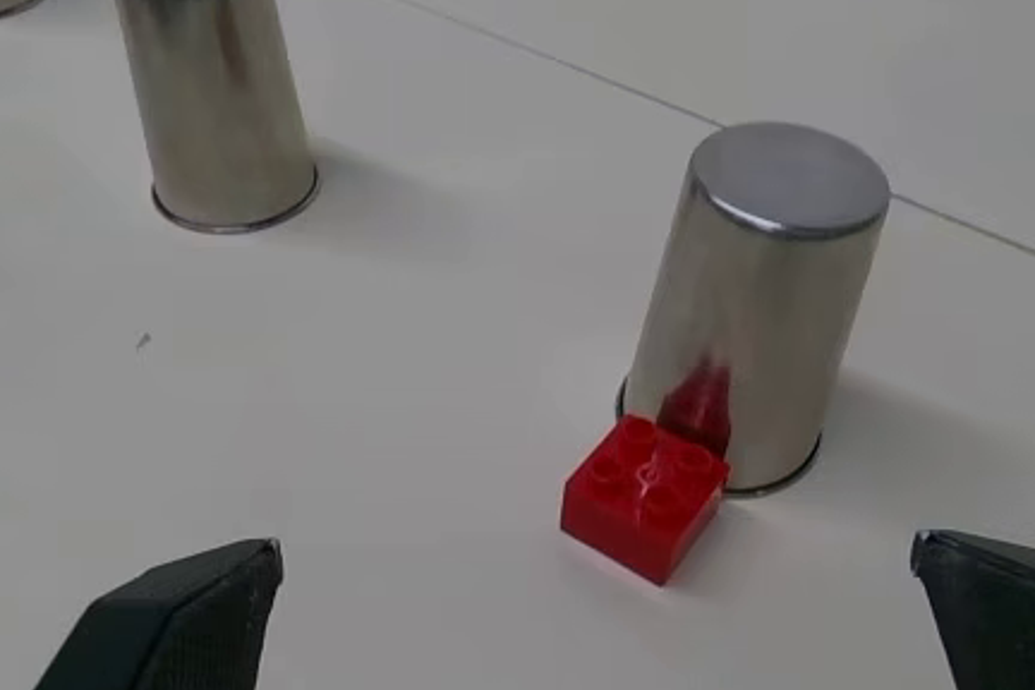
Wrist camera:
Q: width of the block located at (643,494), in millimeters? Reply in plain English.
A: To fit around the block located at (643,494), the fingers should spread 30 millimeters.
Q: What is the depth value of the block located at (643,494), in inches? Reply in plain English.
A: The estimated depth of the block located at (643,494) from the camera is 8.4 inches.
